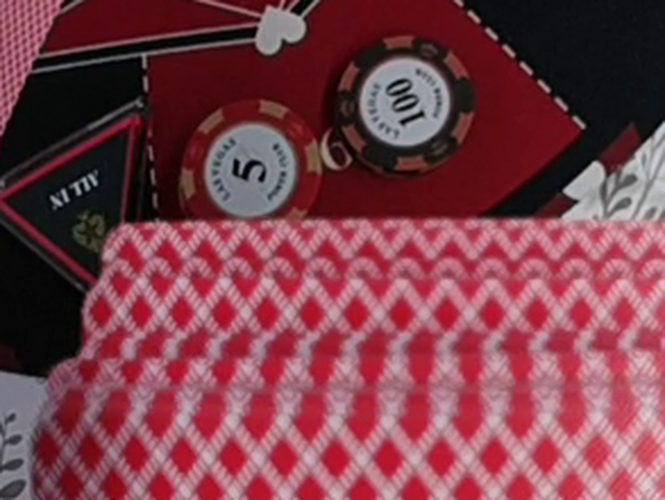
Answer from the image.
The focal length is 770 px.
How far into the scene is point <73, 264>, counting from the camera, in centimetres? about 24.1 centimetres
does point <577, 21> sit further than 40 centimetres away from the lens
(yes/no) no
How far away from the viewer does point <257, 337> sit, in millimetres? about 64 millimetres
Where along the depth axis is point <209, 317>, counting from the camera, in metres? about 0.067 metres
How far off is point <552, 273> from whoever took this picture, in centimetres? about 6.6 centimetres
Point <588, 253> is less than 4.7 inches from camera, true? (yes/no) yes
